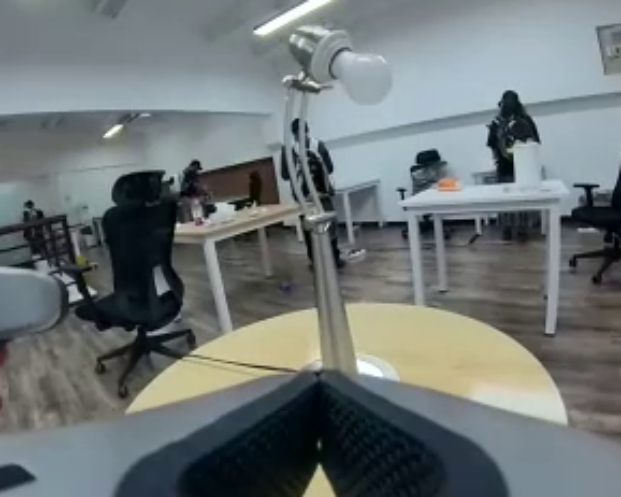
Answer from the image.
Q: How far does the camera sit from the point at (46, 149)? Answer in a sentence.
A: Measured from the camera, the point at (46, 149) is 4.78 m away.
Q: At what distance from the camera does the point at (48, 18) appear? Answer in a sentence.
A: Looking through the camera, the point at (48, 18) is about 2.59 m away.
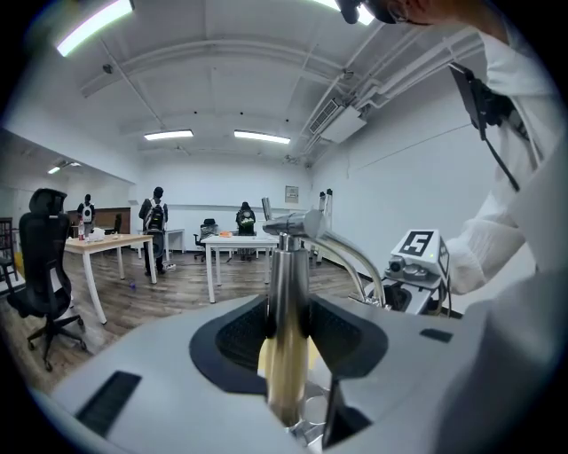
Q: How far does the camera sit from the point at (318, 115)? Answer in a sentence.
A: Measured from the camera, the point at (318, 115) is 2.08 m away.
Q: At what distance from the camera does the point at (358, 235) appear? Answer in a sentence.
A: Looking through the camera, the point at (358, 235) is about 2.49 m away.
